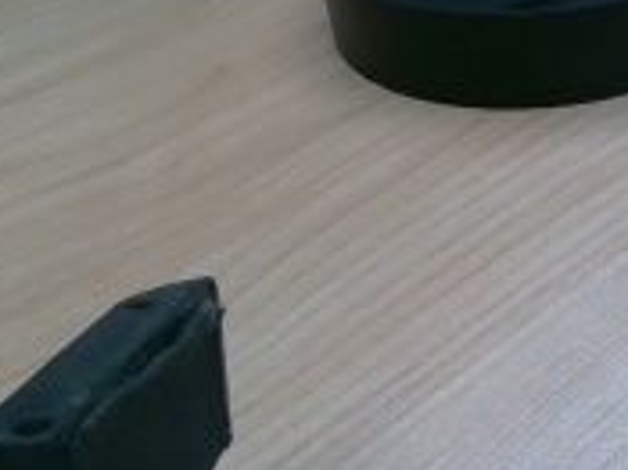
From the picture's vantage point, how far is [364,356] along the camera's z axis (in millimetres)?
172

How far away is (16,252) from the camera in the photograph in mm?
231

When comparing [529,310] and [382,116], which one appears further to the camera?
[382,116]

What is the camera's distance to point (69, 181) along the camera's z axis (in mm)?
254

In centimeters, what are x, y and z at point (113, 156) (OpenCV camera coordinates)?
(-6.1, -2.4, 26.0)

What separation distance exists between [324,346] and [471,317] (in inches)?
1.33

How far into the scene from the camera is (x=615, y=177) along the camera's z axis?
19.8 centimetres

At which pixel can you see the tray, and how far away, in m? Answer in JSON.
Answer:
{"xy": [550, 48], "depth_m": 0.218}

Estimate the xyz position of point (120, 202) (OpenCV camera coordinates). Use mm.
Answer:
(-54, -9, 239)

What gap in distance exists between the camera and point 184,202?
0.23 meters

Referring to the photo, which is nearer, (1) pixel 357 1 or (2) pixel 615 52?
(2) pixel 615 52

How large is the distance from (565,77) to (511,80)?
16 mm

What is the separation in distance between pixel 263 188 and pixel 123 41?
0.13 meters

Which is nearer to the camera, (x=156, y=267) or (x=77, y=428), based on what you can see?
(x=77, y=428)

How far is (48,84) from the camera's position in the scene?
31.0cm

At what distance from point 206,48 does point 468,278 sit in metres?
0.17

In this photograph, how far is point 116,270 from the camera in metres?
0.21

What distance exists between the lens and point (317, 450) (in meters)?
0.15
